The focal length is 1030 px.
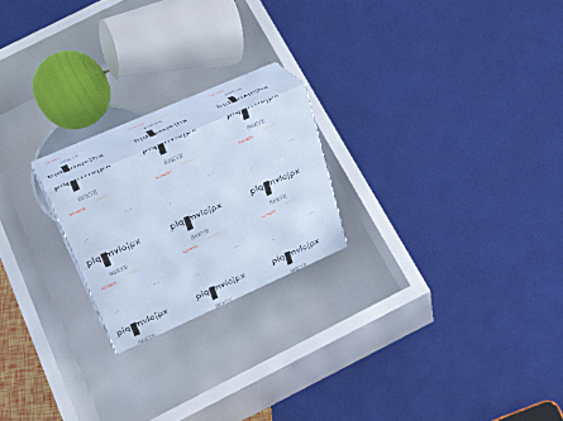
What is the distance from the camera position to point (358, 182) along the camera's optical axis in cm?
84.3

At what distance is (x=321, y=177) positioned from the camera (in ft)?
2.72

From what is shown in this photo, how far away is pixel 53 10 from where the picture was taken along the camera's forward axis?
106.7 centimetres

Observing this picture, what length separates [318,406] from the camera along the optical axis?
0.85 meters

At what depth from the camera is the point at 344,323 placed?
795 mm

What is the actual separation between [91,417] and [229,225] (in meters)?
0.20

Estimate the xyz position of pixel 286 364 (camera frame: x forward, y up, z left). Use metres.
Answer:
(0.789, -0.119, -0.004)

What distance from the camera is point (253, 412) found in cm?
85.0

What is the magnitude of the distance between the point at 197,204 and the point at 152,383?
0.592ft

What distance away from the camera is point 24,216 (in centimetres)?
96.7

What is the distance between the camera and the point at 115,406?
87.4 cm

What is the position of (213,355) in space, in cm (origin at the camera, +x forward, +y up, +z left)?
(87.9, -12.5, 5.9)

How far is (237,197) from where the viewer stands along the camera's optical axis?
0.81 m

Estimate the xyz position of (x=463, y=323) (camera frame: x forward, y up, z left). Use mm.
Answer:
(857, -95, -153)

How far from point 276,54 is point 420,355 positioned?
293mm
